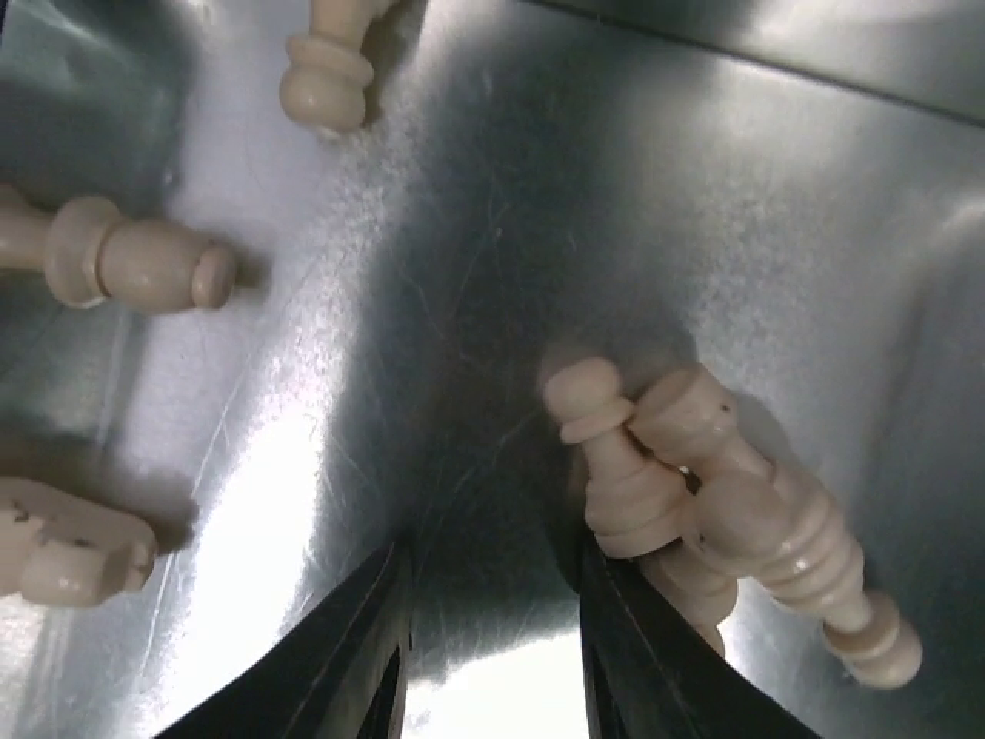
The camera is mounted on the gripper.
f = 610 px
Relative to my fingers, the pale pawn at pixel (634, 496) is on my right.
